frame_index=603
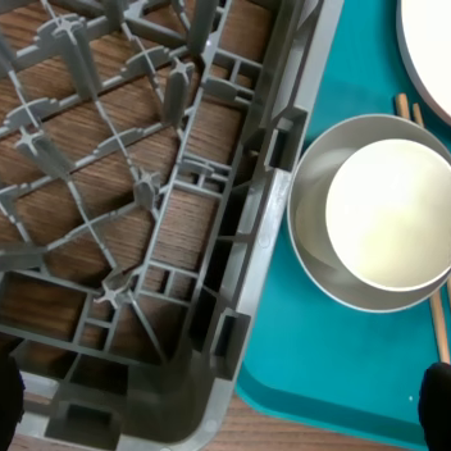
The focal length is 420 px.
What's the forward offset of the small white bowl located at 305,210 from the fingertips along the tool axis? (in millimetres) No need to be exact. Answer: Looks like 138 mm.
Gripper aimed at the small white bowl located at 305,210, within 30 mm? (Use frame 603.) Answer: No.
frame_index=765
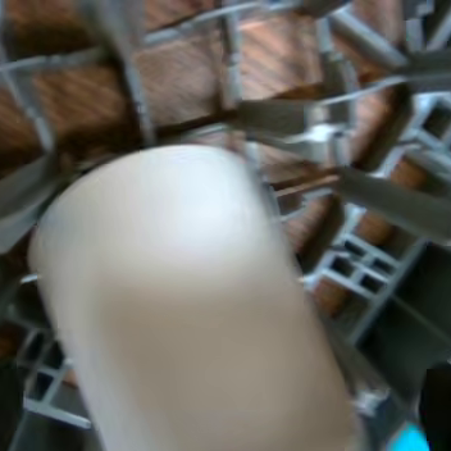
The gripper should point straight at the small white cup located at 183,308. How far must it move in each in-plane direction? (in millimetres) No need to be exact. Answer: About 8 mm left and 16 mm up.
